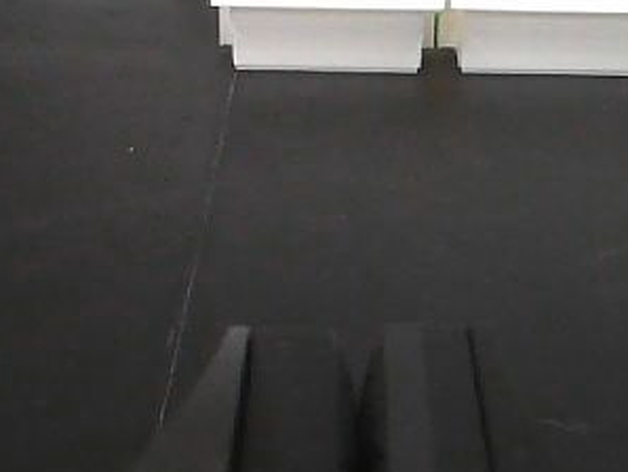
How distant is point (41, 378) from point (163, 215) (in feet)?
0.438

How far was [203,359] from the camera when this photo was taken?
42.3 centimetres

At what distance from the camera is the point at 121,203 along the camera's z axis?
537 millimetres

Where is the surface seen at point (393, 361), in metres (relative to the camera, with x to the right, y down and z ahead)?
(0.008, 0.012, 0.105)

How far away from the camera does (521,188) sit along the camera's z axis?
556 millimetres

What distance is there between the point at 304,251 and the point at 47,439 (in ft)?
0.519

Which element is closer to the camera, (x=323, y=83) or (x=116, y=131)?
(x=116, y=131)

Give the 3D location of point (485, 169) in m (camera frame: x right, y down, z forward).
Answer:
(0.095, -0.037, 0.573)

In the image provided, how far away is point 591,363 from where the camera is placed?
1.385 ft

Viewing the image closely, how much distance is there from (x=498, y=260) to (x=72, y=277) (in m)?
0.195

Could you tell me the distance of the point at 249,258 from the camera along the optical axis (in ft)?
1.615

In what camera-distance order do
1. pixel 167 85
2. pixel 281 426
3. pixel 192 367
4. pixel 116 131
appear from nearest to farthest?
1. pixel 281 426
2. pixel 192 367
3. pixel 116 131
4. pixel 167 85

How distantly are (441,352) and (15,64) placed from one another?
0.648 meters

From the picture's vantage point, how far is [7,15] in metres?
0.790

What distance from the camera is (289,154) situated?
1.929ft

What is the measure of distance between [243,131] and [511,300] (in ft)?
0.722

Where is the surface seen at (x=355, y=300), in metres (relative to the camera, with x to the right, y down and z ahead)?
(0.018, 0.028, 0.462)

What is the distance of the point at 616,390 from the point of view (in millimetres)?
409

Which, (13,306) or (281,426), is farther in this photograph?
(13,306)

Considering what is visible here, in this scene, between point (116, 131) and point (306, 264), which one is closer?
point (306, 264)

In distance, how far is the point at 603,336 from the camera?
43.8cm

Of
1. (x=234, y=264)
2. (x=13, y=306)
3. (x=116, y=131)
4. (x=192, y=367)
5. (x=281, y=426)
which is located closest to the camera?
(x=281, y=426)

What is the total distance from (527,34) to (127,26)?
29.8 cm
